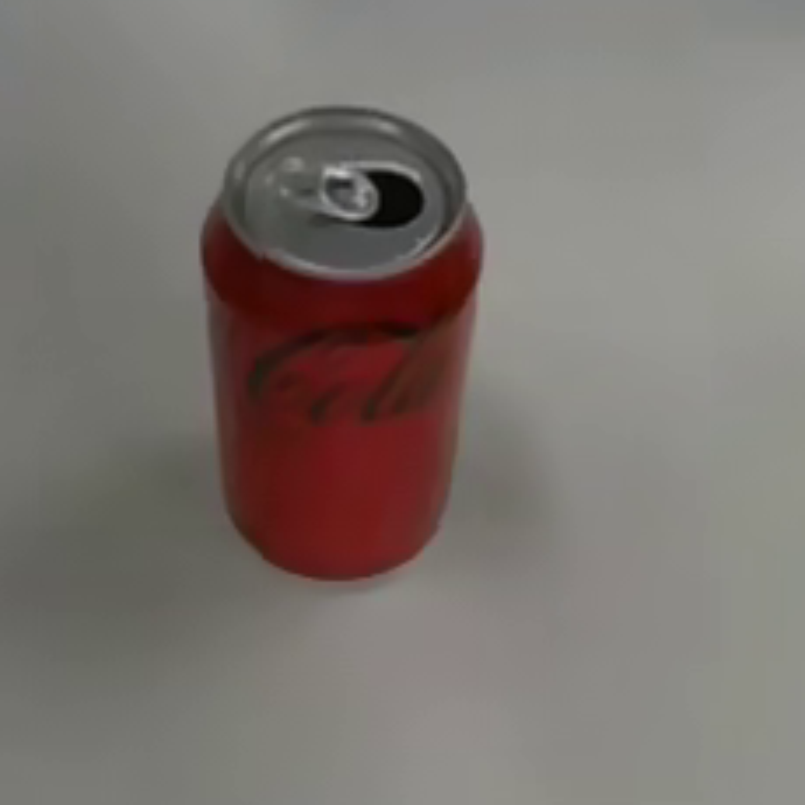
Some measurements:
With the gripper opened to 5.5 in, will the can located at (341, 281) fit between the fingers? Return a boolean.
True

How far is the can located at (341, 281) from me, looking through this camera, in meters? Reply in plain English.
The camera is separated from the can located at (341, 281) by 0.295 m.

